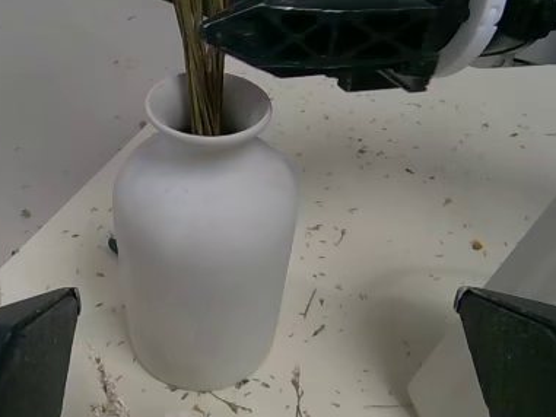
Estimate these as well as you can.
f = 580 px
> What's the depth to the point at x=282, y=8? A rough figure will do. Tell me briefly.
Roughly 161 millimeters from the viewpoint.
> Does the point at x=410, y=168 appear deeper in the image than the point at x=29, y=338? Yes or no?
Yes
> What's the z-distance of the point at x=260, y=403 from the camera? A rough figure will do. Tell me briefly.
I'd estimate 265 millimeters.
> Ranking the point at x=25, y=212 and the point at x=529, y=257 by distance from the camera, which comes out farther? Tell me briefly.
The point at x=25, y=212 lies farther out.
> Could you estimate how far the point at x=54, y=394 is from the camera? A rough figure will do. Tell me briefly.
Estimated at 84 millimeters.
